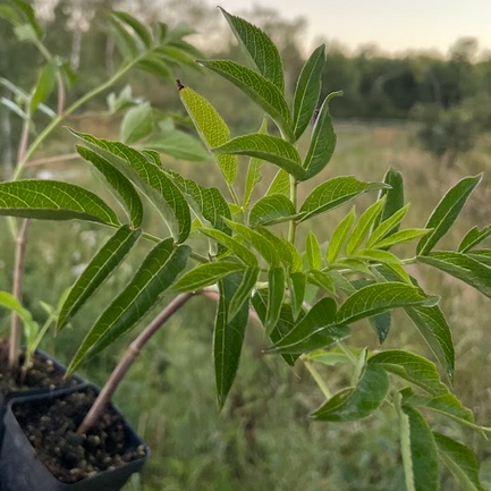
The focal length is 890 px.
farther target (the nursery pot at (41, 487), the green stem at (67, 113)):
the green stem
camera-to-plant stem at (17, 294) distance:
0.51 metres
